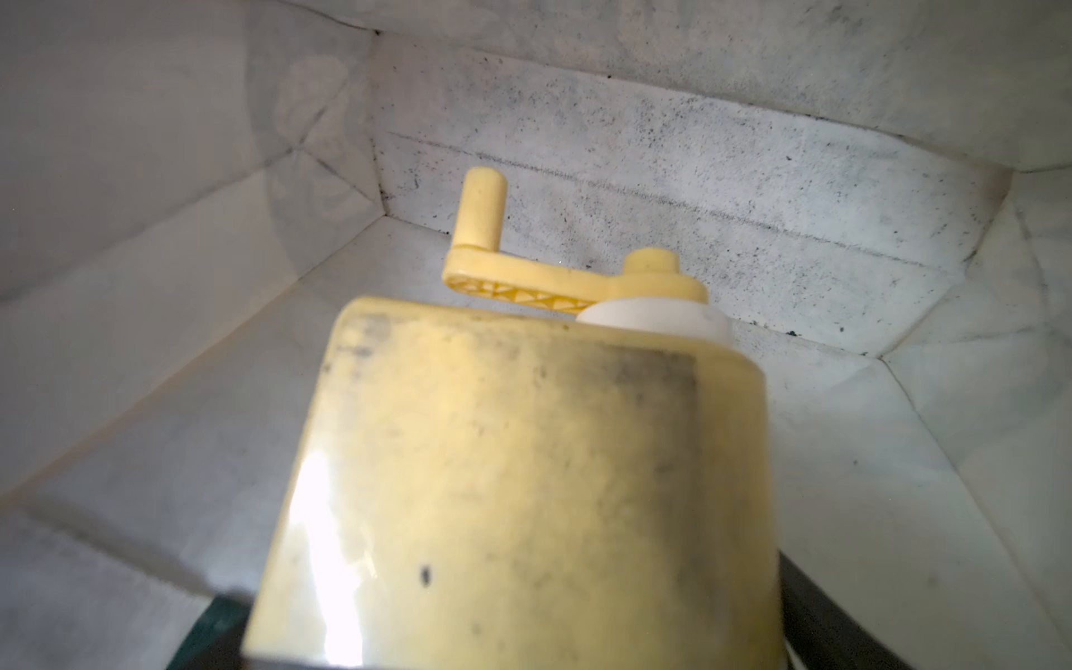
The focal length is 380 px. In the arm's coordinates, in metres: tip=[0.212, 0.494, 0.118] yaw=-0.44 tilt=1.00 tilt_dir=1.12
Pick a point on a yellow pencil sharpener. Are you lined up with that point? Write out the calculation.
Yellow pencil sharpener: at (523, 463)
Going straight down, the gripper lands at: (539, 541)
Offset right in the image ≈ -0.005 m
Offset up in the image ≈ 0.008 m
Image right, in the arm's axes = (cos(yaw), sin(yaw)) = (cos(-0.44), sin(-0.44)) = (0.905, -0.426)
Image up, in the arm's axes = (-sin(yaw), cos(yaw)) = (0.426, 0.905)
Move = offset right × image right + offset up × image up = -0.005 × (0.905, -0.426) + 0.008 × (0.426, 0.905) = (-0.001, 0.009) m
Goal = tip + move = (0.212, 0.494) + (-0.001, 0.009) = (0.211, 0.503) m
Length of the move = √((-0.001)² + 0.009²) = 0.009 m
Lined up (within 0.02 m)? 0.009 < 0.02, so yes
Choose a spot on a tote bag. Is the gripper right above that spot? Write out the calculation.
Tote bag: at (754, 204)
Going straight down, the gripper lands at: (539, 541)
Offset right in the image ≈ 0.120 m
Offset up in the image ≈ 0.159 m
Image right, in the arm's axes = (cos(yaw), sin(yaw)) = (cos(-0.44), sin(-0.44)) = (0.905, -0.426)
Image up, in the arm's axes = (-sin(yaw), cos(yaw)) = (0.426, 0.905)
Move = offset right × image right + offset up × image up = 0.120 × (0.905, -0.426) + 0.159 × (0.426, 0.905) = (0.176, 0.093) m
Goal = tip + move = (0.212, 0.494) + (0.176, 0.093) = (0.388, 0.587) m
Length of the move = √(0.176² + 0.093²) = 0.199 m
Lined up (within 0.02 m)? 0.199 ≥ 0.02, so no
